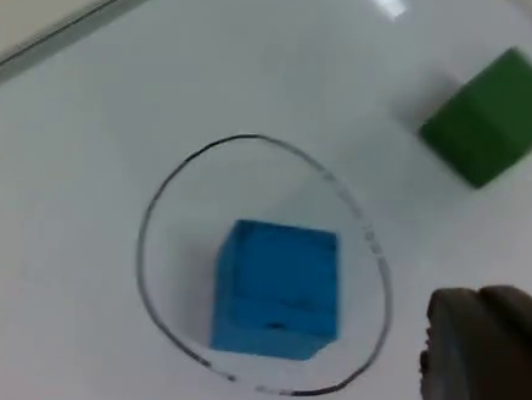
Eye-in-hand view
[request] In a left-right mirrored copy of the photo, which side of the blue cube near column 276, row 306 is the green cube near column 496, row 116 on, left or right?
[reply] left
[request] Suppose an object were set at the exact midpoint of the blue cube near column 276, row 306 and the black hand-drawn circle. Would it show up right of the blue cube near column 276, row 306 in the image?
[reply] no
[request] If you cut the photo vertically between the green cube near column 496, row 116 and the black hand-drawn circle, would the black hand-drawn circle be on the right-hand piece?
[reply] no
